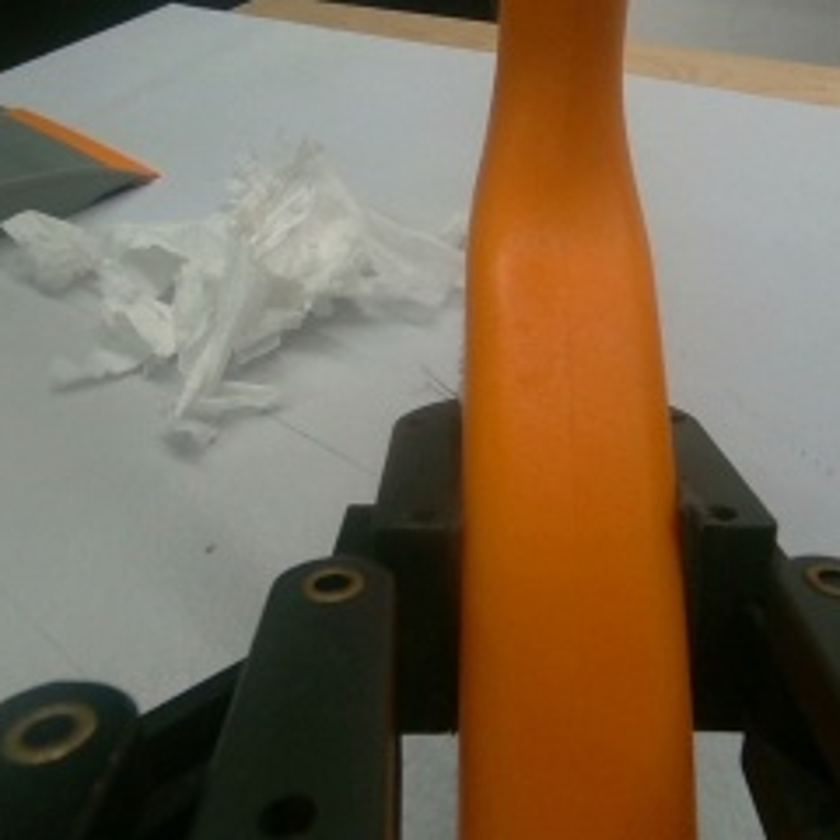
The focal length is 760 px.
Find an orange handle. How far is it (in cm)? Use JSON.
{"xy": [579, 743], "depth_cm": 6.8}
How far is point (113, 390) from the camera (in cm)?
27.8
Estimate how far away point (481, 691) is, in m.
0.072
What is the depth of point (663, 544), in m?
0.075
